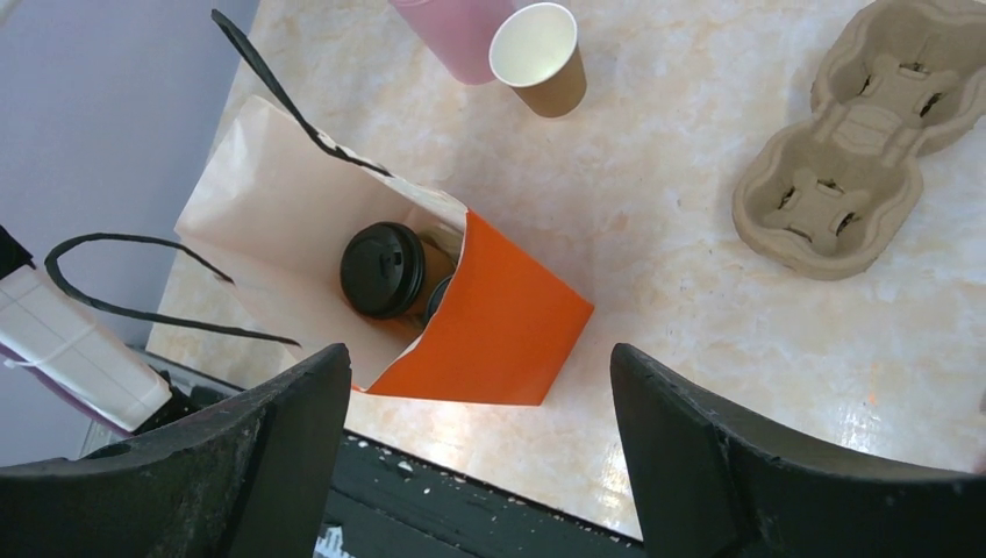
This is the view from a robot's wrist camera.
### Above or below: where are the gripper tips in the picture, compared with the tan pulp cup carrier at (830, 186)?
Below

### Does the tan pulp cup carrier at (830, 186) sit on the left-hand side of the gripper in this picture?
No

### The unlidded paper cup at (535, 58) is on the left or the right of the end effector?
right

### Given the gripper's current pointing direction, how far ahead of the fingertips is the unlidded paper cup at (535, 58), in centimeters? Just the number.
40

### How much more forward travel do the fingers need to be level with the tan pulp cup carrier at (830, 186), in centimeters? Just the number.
23

